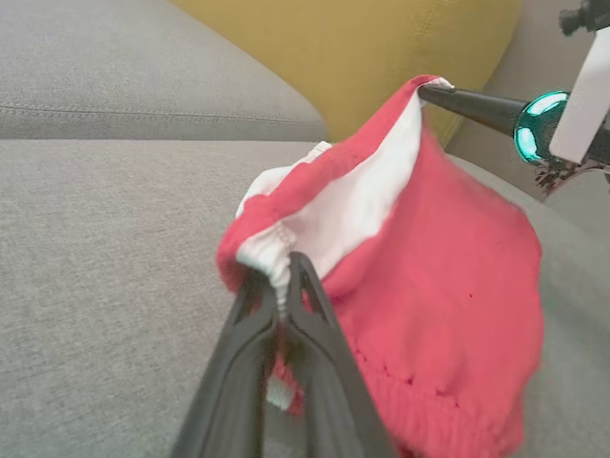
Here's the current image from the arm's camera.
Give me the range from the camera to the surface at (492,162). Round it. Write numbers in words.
eighty-five centimetres
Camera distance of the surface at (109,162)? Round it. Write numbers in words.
twenty-six centimetres
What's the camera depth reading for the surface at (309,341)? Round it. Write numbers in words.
eight centimetres
